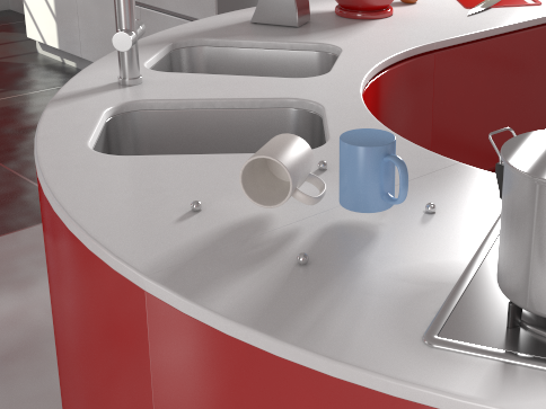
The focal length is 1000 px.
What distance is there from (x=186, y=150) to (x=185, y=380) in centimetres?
81

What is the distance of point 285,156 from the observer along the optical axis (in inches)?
55.5

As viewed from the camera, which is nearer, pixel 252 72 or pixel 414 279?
pixel 414 279

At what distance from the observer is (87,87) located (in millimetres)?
2070

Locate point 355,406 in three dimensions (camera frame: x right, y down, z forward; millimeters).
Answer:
(91, 219, 1093)

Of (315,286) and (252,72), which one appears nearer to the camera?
(315,286)

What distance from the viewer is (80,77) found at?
2140 millimetres

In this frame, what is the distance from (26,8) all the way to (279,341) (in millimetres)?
4935

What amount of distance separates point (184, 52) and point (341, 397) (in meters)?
1.50

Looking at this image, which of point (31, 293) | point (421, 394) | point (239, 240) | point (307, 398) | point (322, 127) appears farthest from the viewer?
point (31, 293)

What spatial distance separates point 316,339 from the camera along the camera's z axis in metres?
1.13

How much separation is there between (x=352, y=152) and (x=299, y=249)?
15cm

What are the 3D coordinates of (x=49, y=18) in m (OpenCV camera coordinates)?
(-1.20, -1.01, 5.53)

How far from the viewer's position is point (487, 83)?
258 cm

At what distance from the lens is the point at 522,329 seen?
3.69 feet

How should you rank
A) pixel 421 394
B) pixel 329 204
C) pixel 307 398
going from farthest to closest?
pixel 329 204
pixel 307 398
pixel 421 394

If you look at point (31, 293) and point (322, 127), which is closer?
point (322, 127)

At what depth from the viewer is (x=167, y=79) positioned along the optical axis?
2118mm

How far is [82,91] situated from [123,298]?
79 centimetres

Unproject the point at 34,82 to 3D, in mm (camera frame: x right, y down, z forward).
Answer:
(-1216, -629, 5278)

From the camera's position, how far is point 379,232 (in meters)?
1.39

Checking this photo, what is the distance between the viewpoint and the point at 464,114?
2.56m

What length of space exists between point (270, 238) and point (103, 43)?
395cm
